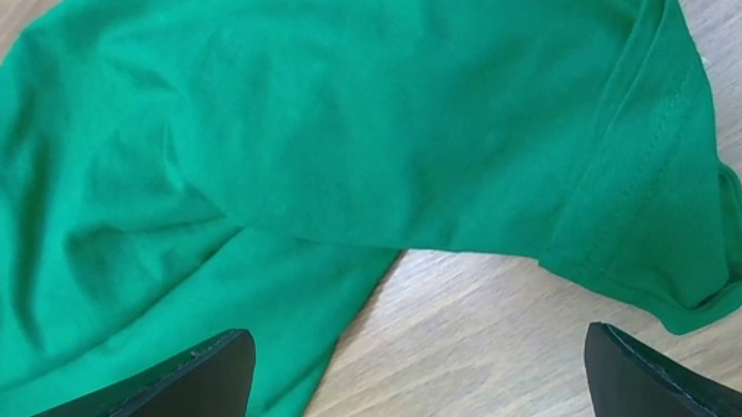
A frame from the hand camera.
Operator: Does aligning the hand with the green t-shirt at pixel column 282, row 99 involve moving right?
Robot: nope
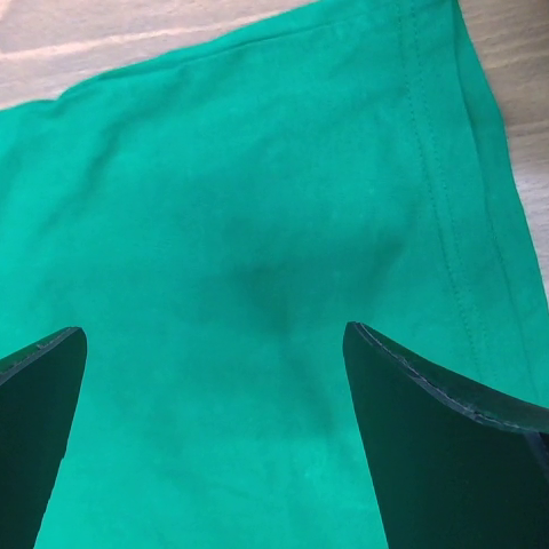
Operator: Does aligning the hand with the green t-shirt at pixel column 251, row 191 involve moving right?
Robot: yep
